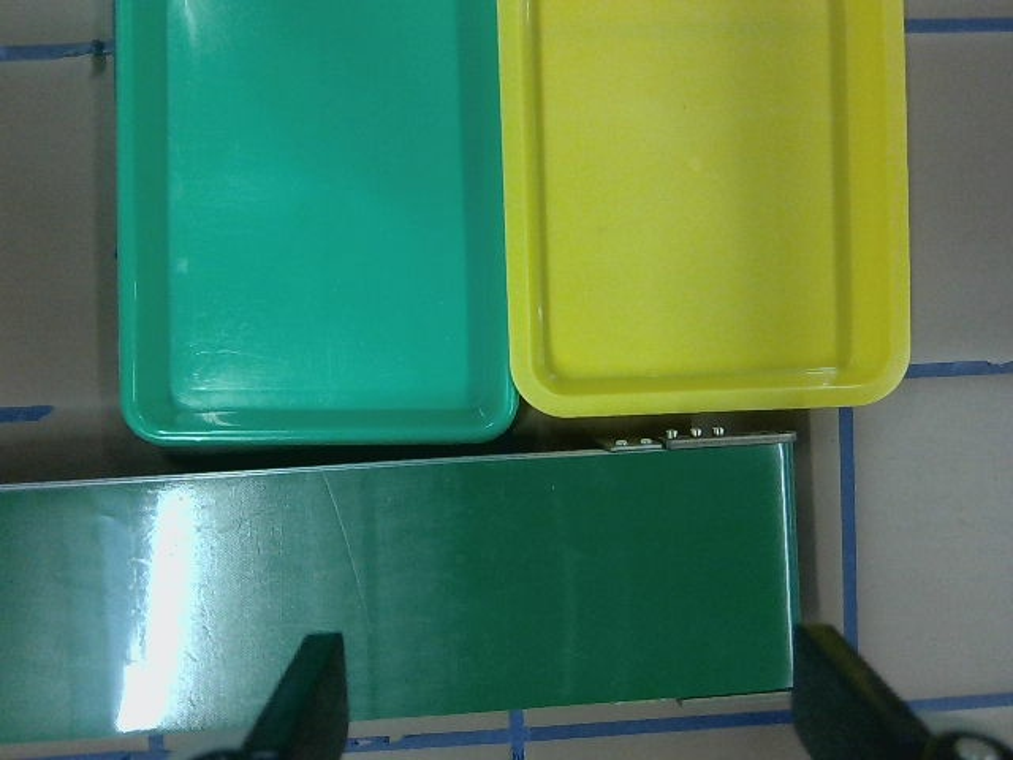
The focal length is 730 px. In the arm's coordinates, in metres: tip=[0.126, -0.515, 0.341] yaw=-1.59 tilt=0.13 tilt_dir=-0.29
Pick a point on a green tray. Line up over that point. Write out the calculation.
Green tray: pixel (314, 288)
Going straight down, the gripper lands at: (516, 493)
Error right in the image ≈ -0.132 m
Error up in the image ≈ 0.133 m
Image right, in the arm's axes = (cos(yaw), sin(yaw)) = (cos(-1.59), sin(-1.59)) = (-0.019, -1.000)
Image up, in the arm's axes = (-sin(yaw), cos(yaw)) = (1.000, -0.019)
Move = error right * image right + error up * image up = -0.132 * (-0.019, -1.000) + 0.133 * (1.000, -0.019) = (0.136, 0.129) m
Target = tip + move = (0.126, -0.515) + (0.136, 0.129) = (0.262, -0.386) m
Distance to move = sqrt(0.136^2 + 0.129^2) = 0.187 m
Already lined up (within 0.02 m)? 0.187 >= 0.02, so no
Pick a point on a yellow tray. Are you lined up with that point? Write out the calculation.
Yellow tray: pixel (705, 151)
Going straight down, the gripper lands at: (516, 493)
Error right in the image ≈ 0.136 m
Error up in the image ≈ 0.226 m
Image right, in the arm's axes = (cos(yaw), sin(yaw)) = (cos(-1.59), sin(-1.59)) = (-0.019, -1.000)
Image up, in the arm's axes = (-sin(yaw), cos(yaw)) = (1.000, -0.019)
Move = error right * image right + error up * image up = 0.136 * (-0.019, -1.000) + 0.226 * (1.000, -0.019) = (0.223, -0.140) m
Target = tip + move = (0.126, -0.515) + (0.223, -0.140) = (0.349, -0.655) m
Distance to move = sqrt(0.223^2 + (-0.140)^2) = 0.263 m
Lined up (within 0.02 m)? 0.263 >= 0.02, so no
